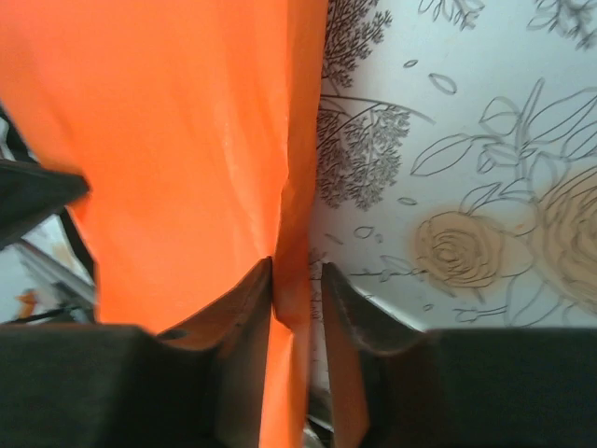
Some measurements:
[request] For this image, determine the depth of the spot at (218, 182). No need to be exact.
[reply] 17 centimeters
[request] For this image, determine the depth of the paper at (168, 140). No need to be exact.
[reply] 18 centimeters
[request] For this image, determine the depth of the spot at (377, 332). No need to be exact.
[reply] 8 centimeters
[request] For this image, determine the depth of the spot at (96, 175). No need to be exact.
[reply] 22 centimeters
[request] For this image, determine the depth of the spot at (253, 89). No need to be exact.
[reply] 13 centimeters
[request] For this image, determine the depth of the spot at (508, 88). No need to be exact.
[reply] 9 centimeters
